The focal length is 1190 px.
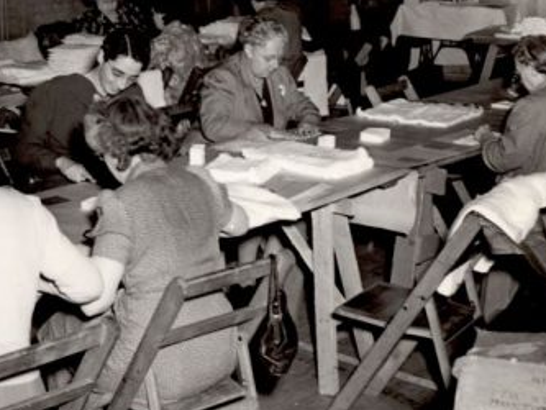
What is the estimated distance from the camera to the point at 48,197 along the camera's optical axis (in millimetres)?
5071

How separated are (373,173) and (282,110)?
115 cm

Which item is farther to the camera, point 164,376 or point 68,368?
point 68,368

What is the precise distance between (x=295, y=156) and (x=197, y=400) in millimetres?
1824

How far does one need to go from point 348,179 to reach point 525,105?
0.98 meters

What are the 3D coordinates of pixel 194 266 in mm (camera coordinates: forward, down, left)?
(3951, 204, 261)

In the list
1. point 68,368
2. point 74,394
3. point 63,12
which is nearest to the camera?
point 74,394

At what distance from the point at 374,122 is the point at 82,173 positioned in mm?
1879

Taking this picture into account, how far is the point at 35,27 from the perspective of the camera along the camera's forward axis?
11.0 m

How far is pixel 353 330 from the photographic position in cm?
574

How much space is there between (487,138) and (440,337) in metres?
1.55

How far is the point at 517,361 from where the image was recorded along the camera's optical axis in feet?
8.33

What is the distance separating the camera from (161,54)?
775 cm

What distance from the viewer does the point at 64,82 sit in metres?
6.05

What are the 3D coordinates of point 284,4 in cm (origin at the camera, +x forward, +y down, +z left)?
(987, -167, -10)

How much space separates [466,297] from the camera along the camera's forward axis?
5668 mm

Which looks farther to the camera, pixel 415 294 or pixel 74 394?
pixel 415 294

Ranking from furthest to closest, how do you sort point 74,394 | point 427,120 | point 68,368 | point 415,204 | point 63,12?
point 63,12, point 427,120, point 415,204, point 68,368, point 74,394

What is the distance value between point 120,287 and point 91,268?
0.52 meters

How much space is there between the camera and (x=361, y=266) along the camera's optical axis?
7.19 m

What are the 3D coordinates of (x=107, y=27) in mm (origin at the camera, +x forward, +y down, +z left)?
(9241, -1398, 1300)

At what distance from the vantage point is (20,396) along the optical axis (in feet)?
11.4

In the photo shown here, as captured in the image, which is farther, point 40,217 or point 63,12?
point 63,12
